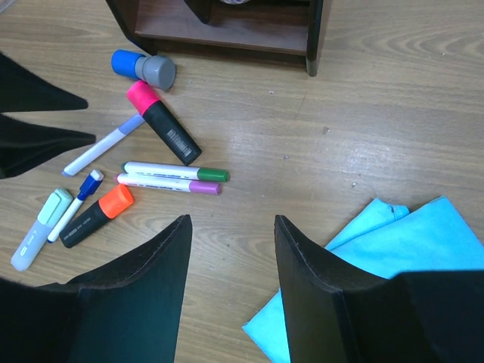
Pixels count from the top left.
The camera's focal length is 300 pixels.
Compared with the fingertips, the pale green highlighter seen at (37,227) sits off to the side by 24.1 cm left.
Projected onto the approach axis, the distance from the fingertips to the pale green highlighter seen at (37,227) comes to 10.7 cm.
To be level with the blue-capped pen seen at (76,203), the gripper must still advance 12.5 cm.
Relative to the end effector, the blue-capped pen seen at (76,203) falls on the left.
